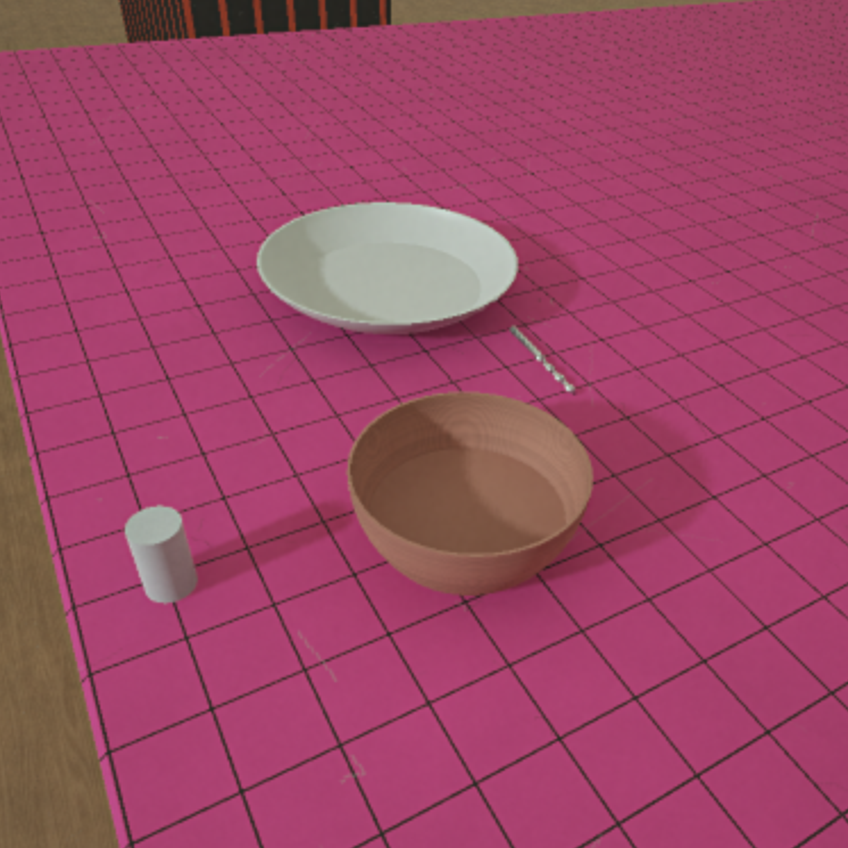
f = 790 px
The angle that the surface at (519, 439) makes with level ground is 72°.
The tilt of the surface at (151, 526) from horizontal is 0°.
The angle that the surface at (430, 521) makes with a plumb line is 90°.
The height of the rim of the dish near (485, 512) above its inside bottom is 22 mm.
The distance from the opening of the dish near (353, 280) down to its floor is 15 mm.
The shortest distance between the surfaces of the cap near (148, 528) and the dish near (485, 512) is 50 mm.
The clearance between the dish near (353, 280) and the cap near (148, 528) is 127 mm.
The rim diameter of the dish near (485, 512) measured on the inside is 78 mm.
